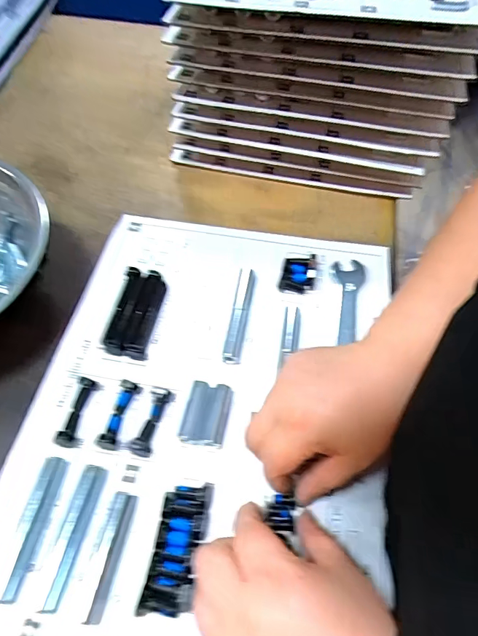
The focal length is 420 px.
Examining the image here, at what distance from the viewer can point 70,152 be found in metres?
0.523

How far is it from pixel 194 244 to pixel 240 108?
15.5cm

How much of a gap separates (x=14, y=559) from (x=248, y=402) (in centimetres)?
18.8

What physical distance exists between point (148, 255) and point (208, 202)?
0.339 ft

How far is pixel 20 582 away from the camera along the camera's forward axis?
0.880 feet

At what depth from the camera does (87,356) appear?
0.360m

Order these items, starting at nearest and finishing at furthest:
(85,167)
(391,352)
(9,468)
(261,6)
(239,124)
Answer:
(391,352)
(9,468)
(261,6)
(239,124)
(85,167)

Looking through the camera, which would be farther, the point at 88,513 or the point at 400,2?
the point at 400,2

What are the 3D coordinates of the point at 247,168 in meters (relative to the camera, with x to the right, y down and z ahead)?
(0.010, -0.176, 0.495)

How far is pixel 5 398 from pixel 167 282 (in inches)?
6.58

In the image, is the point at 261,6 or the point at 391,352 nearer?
the point at 391,352

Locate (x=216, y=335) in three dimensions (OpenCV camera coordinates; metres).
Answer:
(-0.020, 0.015, 0.372)

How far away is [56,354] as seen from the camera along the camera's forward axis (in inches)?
14.44

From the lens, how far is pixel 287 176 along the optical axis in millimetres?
490

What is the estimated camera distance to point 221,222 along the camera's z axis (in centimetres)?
45.9

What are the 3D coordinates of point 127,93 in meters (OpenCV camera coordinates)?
(-0.160, -0.322, 0.605)

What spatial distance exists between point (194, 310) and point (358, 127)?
25.0cm

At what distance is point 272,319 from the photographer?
38.5 centimetres

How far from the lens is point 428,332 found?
10.29 inches

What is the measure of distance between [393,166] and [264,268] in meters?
0.183

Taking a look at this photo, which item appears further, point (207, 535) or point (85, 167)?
point (85, 167)

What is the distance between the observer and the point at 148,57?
65.8cm

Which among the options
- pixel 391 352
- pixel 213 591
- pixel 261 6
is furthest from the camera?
pixel 261 6
